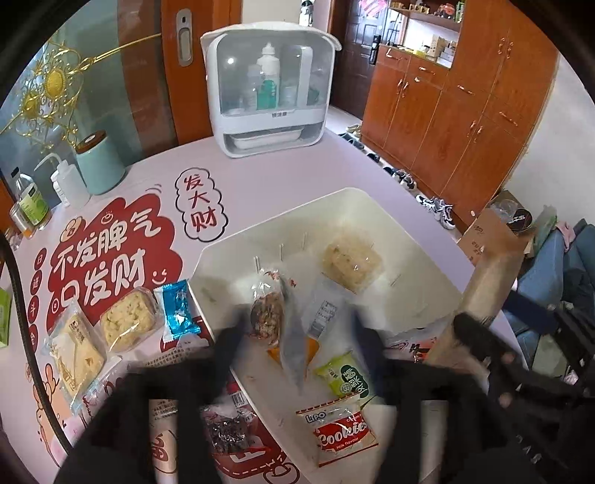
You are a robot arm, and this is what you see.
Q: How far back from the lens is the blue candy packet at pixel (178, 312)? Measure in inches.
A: 9.4
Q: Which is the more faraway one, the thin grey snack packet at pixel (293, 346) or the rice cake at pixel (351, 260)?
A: rice cake
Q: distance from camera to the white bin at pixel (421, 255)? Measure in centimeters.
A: 24.1
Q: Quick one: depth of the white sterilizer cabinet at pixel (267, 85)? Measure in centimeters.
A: 36.6
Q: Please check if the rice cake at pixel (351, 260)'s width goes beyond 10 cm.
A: No.
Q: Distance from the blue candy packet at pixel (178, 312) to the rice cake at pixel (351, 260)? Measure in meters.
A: 0.225
